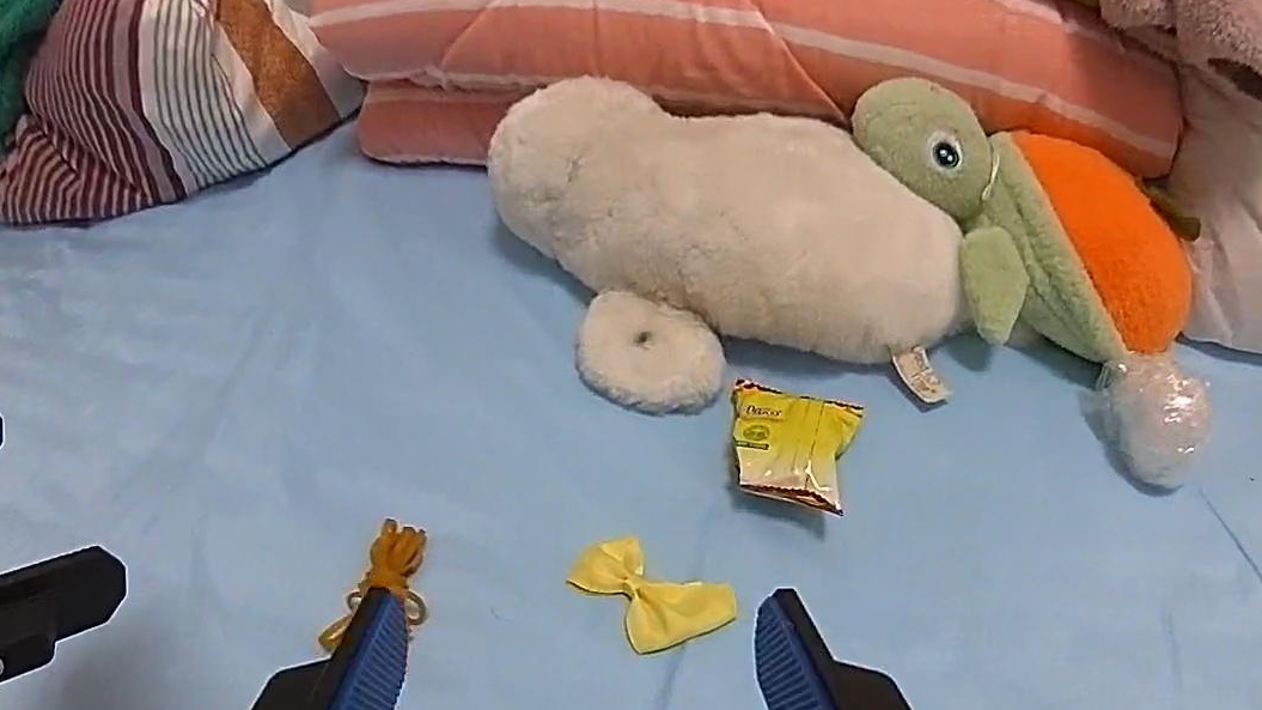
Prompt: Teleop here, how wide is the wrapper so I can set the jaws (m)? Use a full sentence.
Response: The width of the wrapper is 0.051 m.

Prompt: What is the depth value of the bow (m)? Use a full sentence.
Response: The camera depth at the bow is 0.300 m.

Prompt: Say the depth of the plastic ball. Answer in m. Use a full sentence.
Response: The z-distance from the camera to the plastic ball is 0.294 m.

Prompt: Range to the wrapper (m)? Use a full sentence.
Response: The z-distance from the camera to the wrapper is 0.318 m.

